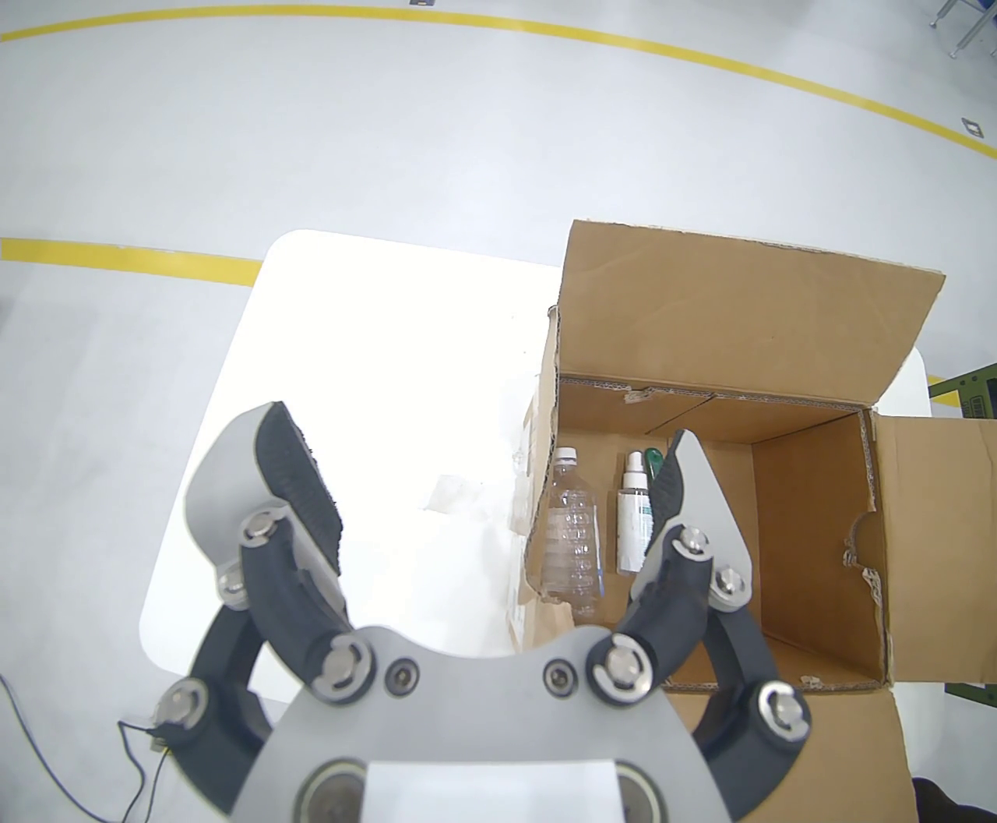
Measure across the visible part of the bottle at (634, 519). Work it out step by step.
Physical span ≈ 13.2 cm
Endpoints: (634, 451), (634, 572)
Span in pixels = 572 - 451 = 121 px
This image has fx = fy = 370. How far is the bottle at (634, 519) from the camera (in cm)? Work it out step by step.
Distance = focal length · physical span / span in pixels = 370 · 13.2 / 121 = 40.4 cm
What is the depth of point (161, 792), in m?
0.819
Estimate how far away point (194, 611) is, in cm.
40.7
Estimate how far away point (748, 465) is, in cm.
46.2
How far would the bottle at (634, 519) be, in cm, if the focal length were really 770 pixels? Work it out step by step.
Distance = focal length · physical span / span in pixels = 770 · 13.2 / 121 = 84.0 cm
